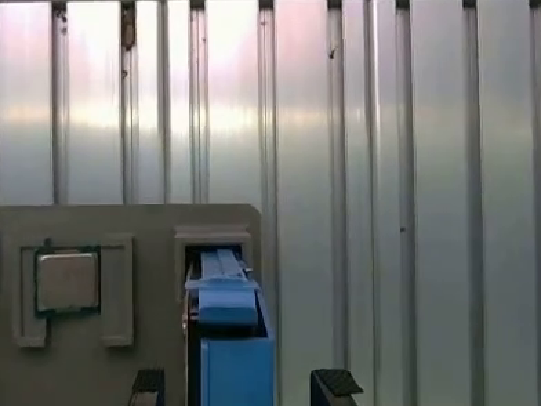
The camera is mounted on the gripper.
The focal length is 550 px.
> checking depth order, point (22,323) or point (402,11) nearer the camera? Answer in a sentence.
For point (22,323) versus point (402,11), closer to the camera is point (22,323).
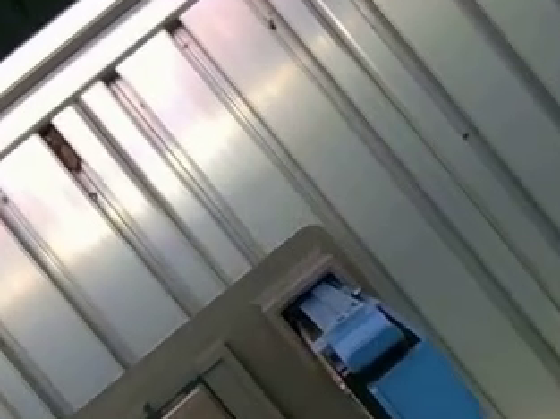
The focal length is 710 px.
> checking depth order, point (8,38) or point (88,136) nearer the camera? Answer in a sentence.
For point (8,38) versus point (88,136), closer to the camera is point (88,136).
